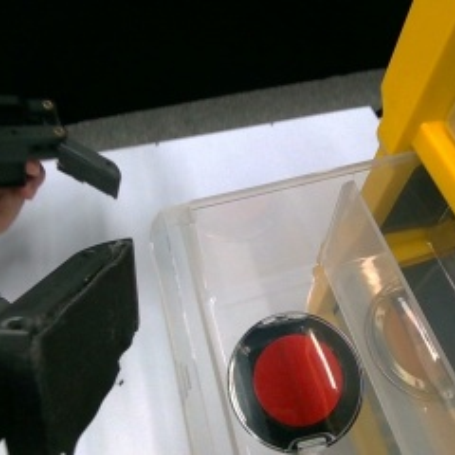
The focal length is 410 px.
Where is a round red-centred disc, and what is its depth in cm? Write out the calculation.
Pixel: (296, 370)
Opposite edges: (297, 334), (297, 425)
Apparent size = 425 − 334 = 91 px
Real size ≈ 4.0 cm
Distance from the camera = focal length × real size ÷ apparent size = 410 × 4.0 ÷ 91 = 18.0 cm
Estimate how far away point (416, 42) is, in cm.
14.3
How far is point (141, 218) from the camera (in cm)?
37.4
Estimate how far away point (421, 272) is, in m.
0.239
